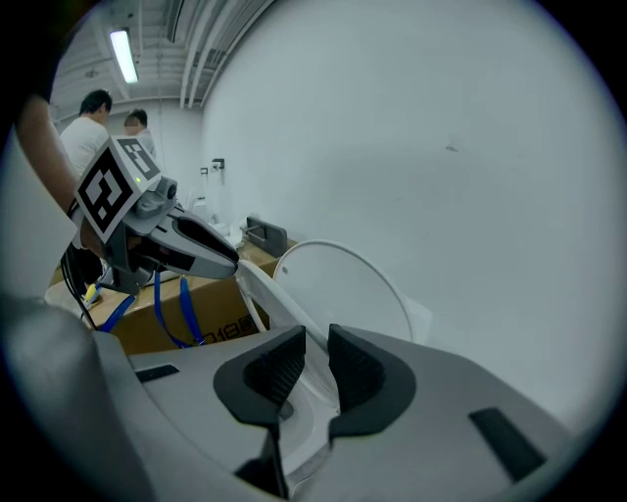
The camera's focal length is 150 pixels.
- What's farther from the viewpoint: the spot at (385, 215) or the spot at (330, 160)?
- The spot at (330, 160)
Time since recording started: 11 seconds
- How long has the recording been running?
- It has been running for 11 seconds.
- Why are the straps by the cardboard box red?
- They're blue, not red.
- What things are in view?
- Grippers, marker cube, cardboard box, blue straps, white rounded object, people, ceiling light, wall.
- If I drew a straight line from the spot at (330, 160) to the point seen at (343, 285), how long would it be (m)?
- Around 0.413m
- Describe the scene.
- A fisheye view shows a gripper's dark jaws in front of a white rounded object, with a plain pale wall behind. On the left, another gripper carrying a cube with black-and-white markers reaches toward the white object, near a cardboard box and blue straps. Two people are in the background under a ceiling light.
